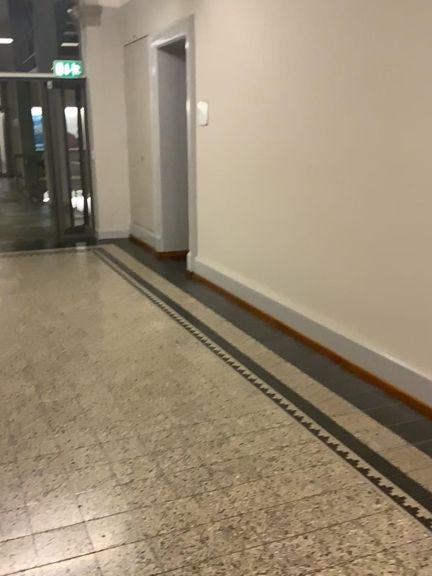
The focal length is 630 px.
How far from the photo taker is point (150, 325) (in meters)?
4.82

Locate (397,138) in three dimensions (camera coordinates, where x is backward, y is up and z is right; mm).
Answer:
(-3507, 820, 998)

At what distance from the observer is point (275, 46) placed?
4.71 metres

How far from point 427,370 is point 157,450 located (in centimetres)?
154

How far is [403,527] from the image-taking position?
2.41 metres

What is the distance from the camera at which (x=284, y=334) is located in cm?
464

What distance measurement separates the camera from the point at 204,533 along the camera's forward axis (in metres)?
2.38

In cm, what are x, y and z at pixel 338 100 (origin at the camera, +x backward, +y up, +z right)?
(-402, 119, 77)

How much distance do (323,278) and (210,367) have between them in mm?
1034

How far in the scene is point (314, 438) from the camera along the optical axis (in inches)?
122

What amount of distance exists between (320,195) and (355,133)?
1.85 feet

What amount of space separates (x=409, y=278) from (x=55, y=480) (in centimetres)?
214

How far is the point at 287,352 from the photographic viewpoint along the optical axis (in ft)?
14.0

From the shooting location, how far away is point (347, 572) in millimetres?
2172

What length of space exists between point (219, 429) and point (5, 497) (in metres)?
1.10

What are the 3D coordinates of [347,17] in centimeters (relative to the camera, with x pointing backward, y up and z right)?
(-385, 163, 79)

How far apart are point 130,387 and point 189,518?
4.41 feet

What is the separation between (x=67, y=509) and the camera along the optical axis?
8.26 ft
